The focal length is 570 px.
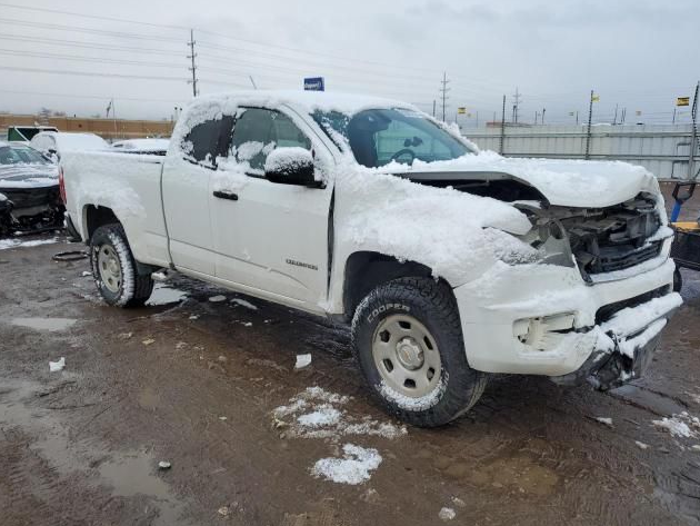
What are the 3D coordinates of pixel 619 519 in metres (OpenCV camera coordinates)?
(1.23, 1.18, 2.62)

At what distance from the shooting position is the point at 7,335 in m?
5.10

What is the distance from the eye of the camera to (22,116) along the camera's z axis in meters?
50.4

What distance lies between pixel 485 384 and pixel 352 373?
4.10ft

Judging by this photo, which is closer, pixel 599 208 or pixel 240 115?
pixel 599 208

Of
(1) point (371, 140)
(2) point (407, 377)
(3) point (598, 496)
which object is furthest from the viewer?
(1) point (371, 140)

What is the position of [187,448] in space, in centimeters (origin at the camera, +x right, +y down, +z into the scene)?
(-92, 105, 323)

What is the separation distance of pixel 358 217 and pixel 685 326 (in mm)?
3507

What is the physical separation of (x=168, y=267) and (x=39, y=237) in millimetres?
6281

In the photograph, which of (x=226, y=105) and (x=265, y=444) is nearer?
(x=265, y=444)

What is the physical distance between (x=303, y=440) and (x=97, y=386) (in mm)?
1723

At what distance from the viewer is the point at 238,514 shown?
2676 millimetres

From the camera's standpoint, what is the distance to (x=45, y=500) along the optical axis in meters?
2.79

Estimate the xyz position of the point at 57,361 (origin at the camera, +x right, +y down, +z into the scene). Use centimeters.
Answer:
(-229, 77, 449)

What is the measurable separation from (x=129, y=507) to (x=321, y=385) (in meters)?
1.56

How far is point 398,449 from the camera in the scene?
3186 millimetres

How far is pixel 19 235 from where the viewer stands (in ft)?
33.5

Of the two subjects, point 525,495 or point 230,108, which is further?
point 230,108

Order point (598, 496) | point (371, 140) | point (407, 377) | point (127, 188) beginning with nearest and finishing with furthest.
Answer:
point (598, 496) < point (407, 377) < point (371, 140) < point (127, 188)

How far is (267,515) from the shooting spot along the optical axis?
2.66 metres

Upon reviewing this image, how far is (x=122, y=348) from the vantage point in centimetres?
477

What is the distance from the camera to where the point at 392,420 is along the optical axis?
349 centimetres

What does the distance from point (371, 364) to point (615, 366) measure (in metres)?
1.36
